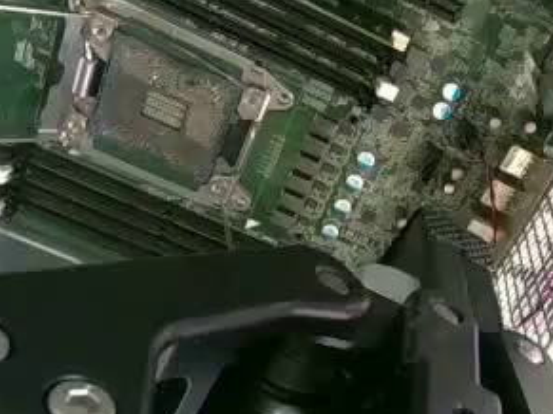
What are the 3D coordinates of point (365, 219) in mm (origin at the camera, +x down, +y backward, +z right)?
(6, -370, 44)

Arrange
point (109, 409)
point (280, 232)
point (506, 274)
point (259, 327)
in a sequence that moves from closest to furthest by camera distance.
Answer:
point (109, 409)
point (259, 327)
point (506, 274)
point (280, 232)

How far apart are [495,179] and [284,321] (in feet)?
0.832

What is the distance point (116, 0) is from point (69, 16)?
21 mm

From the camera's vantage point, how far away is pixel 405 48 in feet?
1.047

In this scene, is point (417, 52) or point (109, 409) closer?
point (109, 409)

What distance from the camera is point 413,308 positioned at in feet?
0.391

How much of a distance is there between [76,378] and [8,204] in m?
0.326

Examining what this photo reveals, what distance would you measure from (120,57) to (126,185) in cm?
6.2

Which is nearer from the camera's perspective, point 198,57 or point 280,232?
point 198,57

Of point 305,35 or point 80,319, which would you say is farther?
point 305,35

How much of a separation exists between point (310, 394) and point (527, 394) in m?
0.033

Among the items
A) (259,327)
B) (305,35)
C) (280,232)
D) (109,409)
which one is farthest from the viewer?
(280,232)

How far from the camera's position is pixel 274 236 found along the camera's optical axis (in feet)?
1.256

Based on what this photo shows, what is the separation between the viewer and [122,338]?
0.086m

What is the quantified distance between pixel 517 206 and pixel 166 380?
26.4 cm

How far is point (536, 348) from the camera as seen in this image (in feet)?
0.419

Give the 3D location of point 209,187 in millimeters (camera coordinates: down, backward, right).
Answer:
(-9, -375, -31)

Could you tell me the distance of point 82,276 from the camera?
94 millimetres

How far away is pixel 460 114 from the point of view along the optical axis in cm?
34.0

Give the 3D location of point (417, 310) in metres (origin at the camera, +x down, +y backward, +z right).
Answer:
(0.016, -0.118, 0.022)

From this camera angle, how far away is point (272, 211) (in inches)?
14.82

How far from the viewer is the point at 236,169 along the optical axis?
36.6 cm
